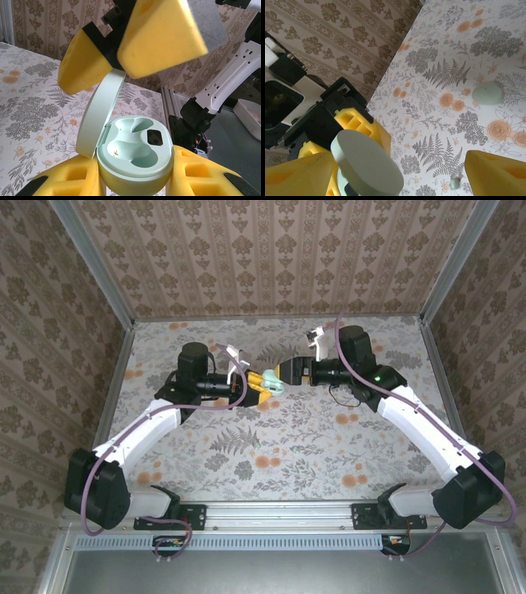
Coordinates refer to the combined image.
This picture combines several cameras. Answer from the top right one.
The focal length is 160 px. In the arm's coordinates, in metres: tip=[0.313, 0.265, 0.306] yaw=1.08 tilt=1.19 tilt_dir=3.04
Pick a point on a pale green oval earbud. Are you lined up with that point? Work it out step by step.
Pale green oval earbud: at (487, 93)
Going straight down, the gripper lands at: (516, 187)
Offset right in the image ≈ 0.019 m (measured parallel to the ground, though from here the point appears left of the landing spot)
Offset up in the image ≈ 0.170 m
Image right, in the arm's axes = (cos(yaw), sin(yaw)) = (cos(1.08), sin(1.08)) = (0.471, 0.882)
Image up, in the arm's axes = (-sin(yaw), cos(yaw)) = (-0.882, 0.471)
Move = offset right * image right + offset up * image up = 0.019 * (0.471, 0.882) + 0.170 * (-0.882, 0.471) = (-0.141, 0.097) m
Target = tip + move = (0.313, 0.265) + (-0.141, 0.097) = (0.172, 0.362) m
Length of the move = sqrt((-0.141)^2 + 0.097^2) = 0.171 m
Lined up (within 0.02 m)? 0.171 >= 0.02, so no
